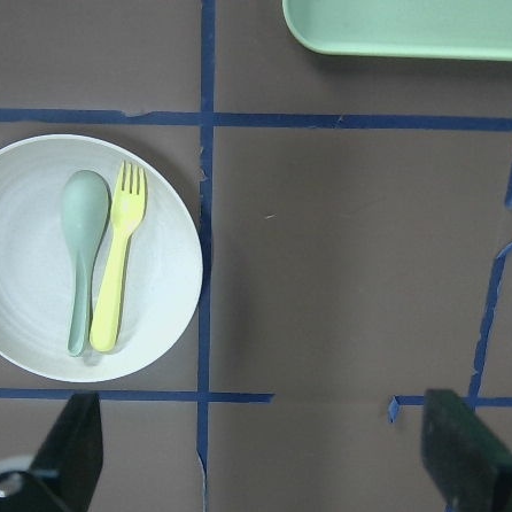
[INFO] axial distance tip to the pale-yellow fork at 115,269 (inches): 10.5
[INFO] the pale-yellow fork at 115,269 left or right of hand: left
